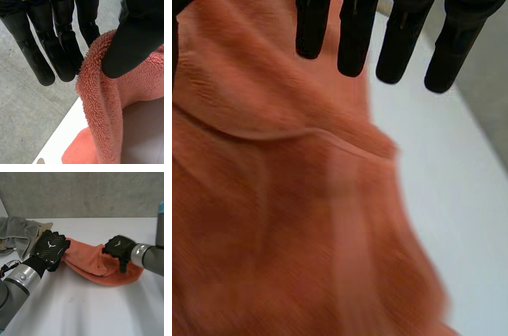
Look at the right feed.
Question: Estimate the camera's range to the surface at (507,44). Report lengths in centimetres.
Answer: approx. 60 cm

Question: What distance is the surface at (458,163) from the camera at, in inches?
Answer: approx. 19 in

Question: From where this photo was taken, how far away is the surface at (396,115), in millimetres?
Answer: approx. 438 mm

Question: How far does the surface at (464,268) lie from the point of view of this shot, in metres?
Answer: approx. 0.37 m

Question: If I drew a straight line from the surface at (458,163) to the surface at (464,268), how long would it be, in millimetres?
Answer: approx. 177 mm

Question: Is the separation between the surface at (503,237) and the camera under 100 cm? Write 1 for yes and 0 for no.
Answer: 1

